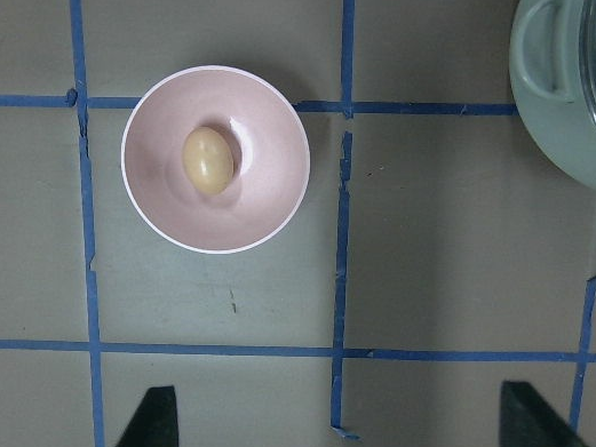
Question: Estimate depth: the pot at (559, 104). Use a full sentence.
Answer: The camera sees the pot at (559, 104) at a depth of 36.7 cm.

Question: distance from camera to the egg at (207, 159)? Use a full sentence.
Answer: The distance from the camera to the egg at (207, 159) is 44.0 cm.

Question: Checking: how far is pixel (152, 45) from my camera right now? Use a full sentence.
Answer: From where the picture was taken, pixel (152, 45) is about 45.9 cm away.

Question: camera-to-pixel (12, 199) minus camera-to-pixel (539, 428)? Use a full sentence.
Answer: Taking pixel (539, 428) as the reference, pixel (12, 199) is farther away by 36.7 cm.

